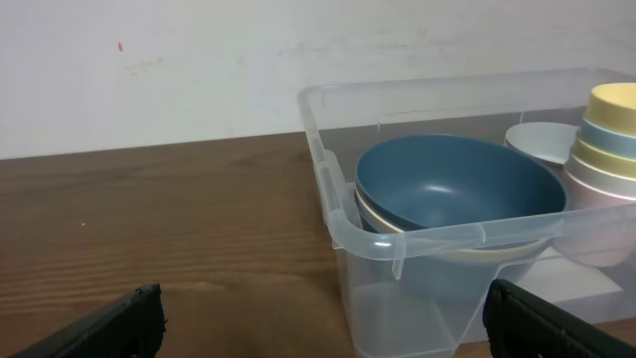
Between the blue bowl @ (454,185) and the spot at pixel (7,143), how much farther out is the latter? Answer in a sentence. Measured from the camera, the spot at pixel (7,143) sits behind the blue bowl @ (454,185) by 22.1 cm.
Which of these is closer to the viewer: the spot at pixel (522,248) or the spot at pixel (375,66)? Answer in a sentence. Depth-wise, of the spot at pixel (522,248) and the spot at pixel (375,66), the nearer is the spot at pixel (522,248).
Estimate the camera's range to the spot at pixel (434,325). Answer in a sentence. From the viewpoint of this photo, the spot at pixel (434,325) is 22.6 cm away.
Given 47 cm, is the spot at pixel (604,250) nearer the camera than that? Yes
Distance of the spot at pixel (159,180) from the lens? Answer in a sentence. In camera coordinates, the spot at pixel (159,180) has a depth of 49.6 cm.
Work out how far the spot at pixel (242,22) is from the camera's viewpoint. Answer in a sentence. The distance between the lens and the spot at pixel (242,22) is 52.5 cm.
